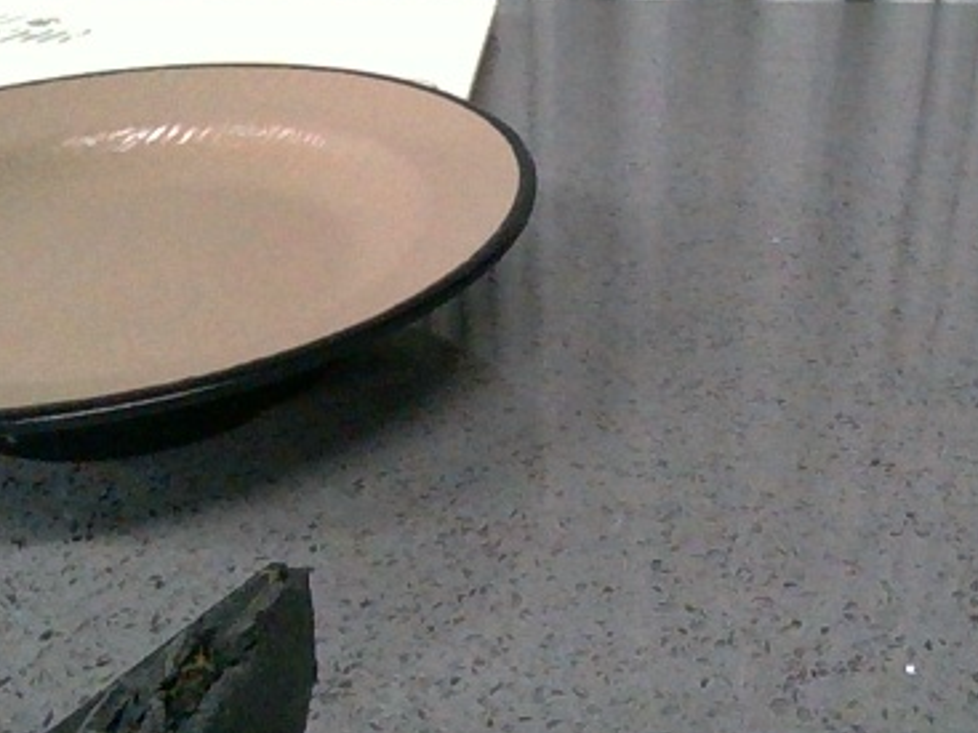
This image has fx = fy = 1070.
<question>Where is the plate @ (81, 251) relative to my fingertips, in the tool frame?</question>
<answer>167 mm left; 56 mm down; 202 mm forward</answer>
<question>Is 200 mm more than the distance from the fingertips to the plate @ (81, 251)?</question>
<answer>Nope</answer>
